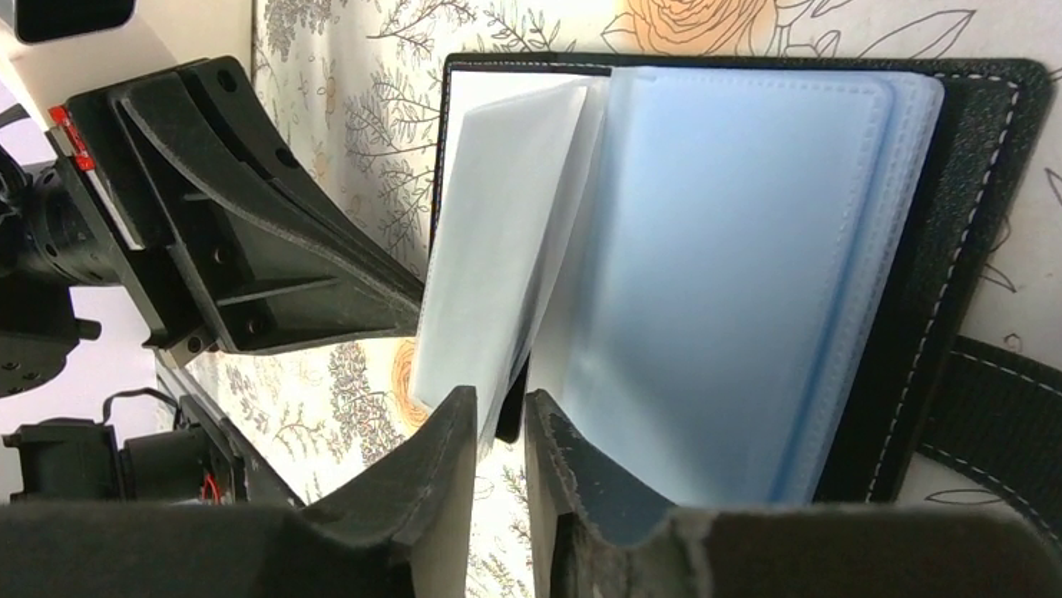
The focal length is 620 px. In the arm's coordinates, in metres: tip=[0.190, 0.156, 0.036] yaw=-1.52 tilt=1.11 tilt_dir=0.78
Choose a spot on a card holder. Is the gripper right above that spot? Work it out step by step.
Card holder: pixel (968, 187)
Spot straight below the gripper: (578, 383)
Offset right in the picture ≈ 0.082 m
Offset up in the picture ≈ 0.046 m
Picture right, in the arm's axes = (cos(yaw), sin(yaw)) = (cos(-1.52), sin(-1.52)) = (0.051, -0.999)
Picture up, in the arm's axes = (-sin(yaw), cos(yaw)) = (0.999, 0.051)
Move = offset right × picture right + offset up × picture up = 0.082 × (0.051, -0.999) + 0.046 × (0.999, 0.051) = (0.050, -0.080) m
Goal = tip + move = (0.190, 0.156) + (0.050, -0.080) = (0.240, 0.076) m
Length of the move = √(0.050² + (-0.080)²) = 0.094 m
Lined up (within 0.02 m)? 0.094 ≥ 0.02, so no
